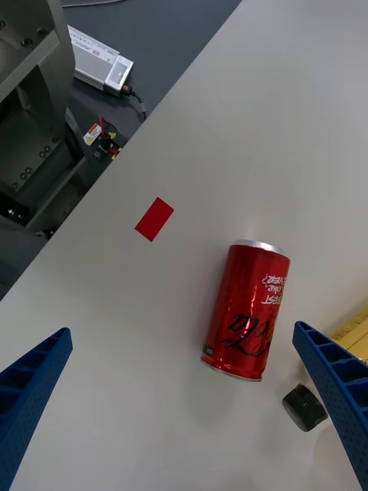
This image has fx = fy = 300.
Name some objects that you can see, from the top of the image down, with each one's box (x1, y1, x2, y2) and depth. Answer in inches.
- silver power supply: [68, 26, 133, 97]; 40.5 in
- red paper rectangle: [135, 197, 174, 242]; 10.6 in
- red soda can: [202, 240, 290, 381]; 8.9 in
- black bottle cap: [282, 384, 328, 432]; 9.7 in

